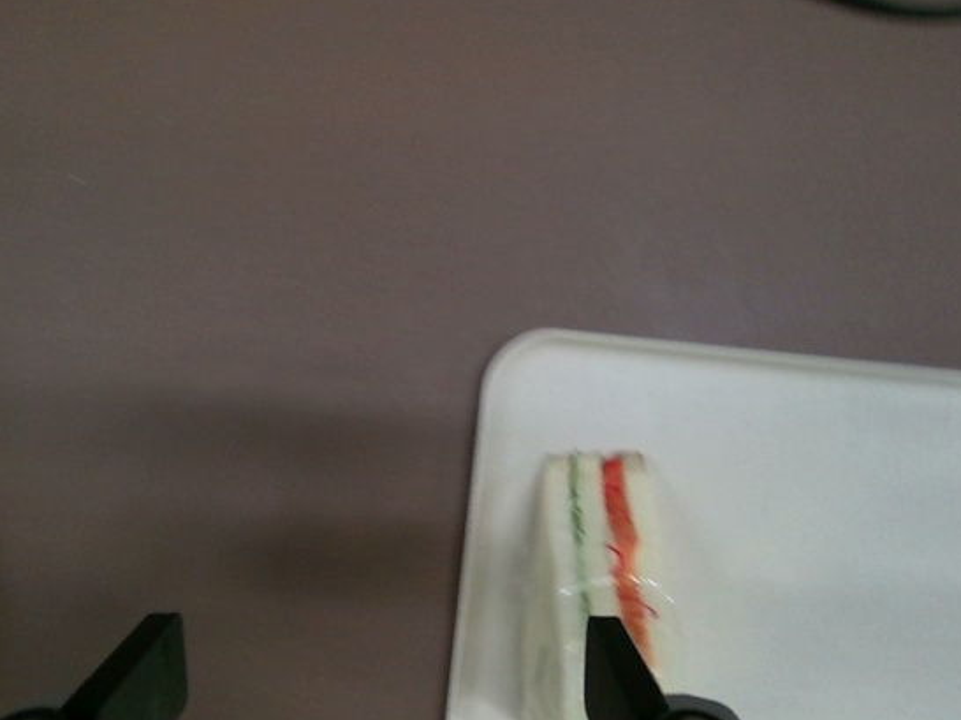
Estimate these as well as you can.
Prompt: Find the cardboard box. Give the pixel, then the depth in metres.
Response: This image doesn't seem to have a cardboard box in it.

Prompt: Is a sandwich in the frame?
Response: Yes.

